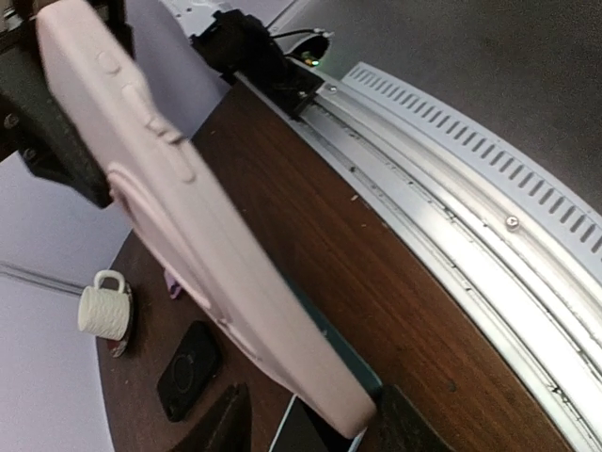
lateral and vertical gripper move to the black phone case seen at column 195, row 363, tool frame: 15.1 centimeters left, 21.5 centimeters down
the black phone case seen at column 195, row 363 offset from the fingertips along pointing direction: 20.4 centimeters
